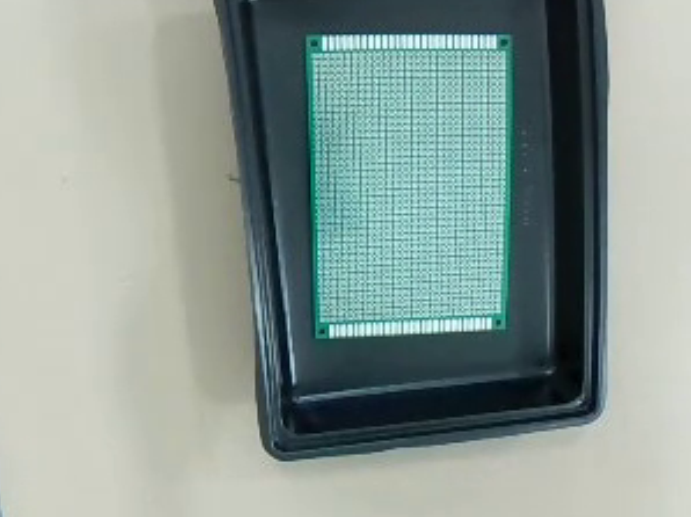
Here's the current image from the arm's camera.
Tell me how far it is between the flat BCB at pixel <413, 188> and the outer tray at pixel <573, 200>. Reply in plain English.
Measured in 3D, the distance from the flat BCB at pixel <413, 188> to the outer tray at pixel <573, 200> is 0.062 meters.
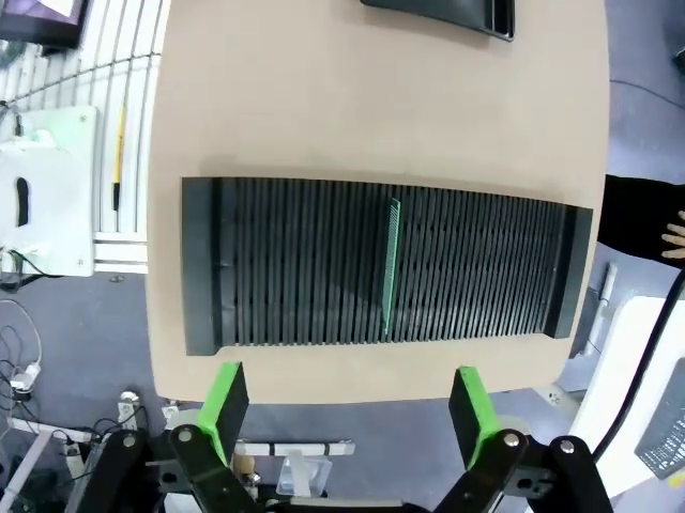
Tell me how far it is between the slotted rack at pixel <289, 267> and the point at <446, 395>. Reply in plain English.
Measured in 3D, the distance from the slotted rack at pixel <289, 267> to the point at <446, 395> is 0.286 meters.
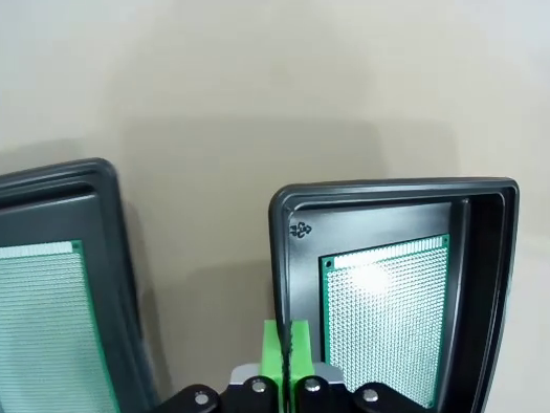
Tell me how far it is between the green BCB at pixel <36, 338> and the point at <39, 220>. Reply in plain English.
Measured in 3D, the distance from the green BCB at pixel <36, 338> to the point at <39, 220> is 0.065 meters.
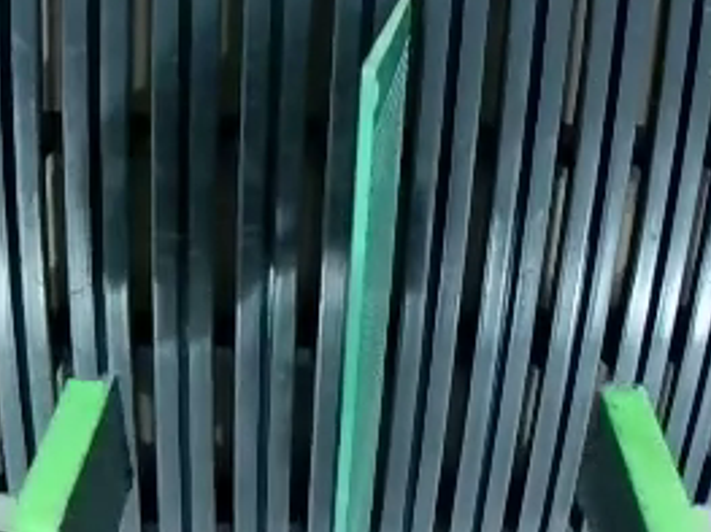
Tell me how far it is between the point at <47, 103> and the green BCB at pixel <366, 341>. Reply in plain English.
Measured in 3D, the distance from the point at <47, 103> to the green BCB at pixel <366, 341> is 0.075 meters.
